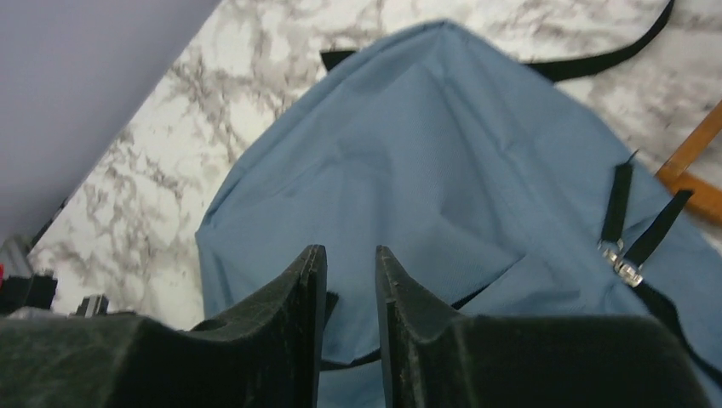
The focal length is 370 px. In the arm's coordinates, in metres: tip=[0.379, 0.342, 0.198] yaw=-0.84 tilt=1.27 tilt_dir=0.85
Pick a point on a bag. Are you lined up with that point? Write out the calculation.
Bag: at (432, 157)
Where the gripper would land if it went straight down: (434, 302)
Error right in the image ~ 0.025 m
Error up in the image ~ 0.076 m
Image right, in the arm's axes = (cos(yaw), sin(yaw)) = (cos(-0.84), sin(-0.84)) = (0.667, -0.745)
Image up, in the arm's axes = (-sin(yaw), cos(yaw)) = (0.745, 0.667)
Move = error right * image right + error up * image up = 0.025 * (0.667, -0.745) + 0.076 * (0.745, 0.667) = (0.073, 0.032) m
Target = tip + move = (0.379, 0.342) + (0.073, 0.032) = (0.452, 0.374) m
Length of the move = sqrt(0.073**2 + 0.032**2) = 0.080 m
Lined up (within 0.02 m)? 0.080 >= 0.02, so no
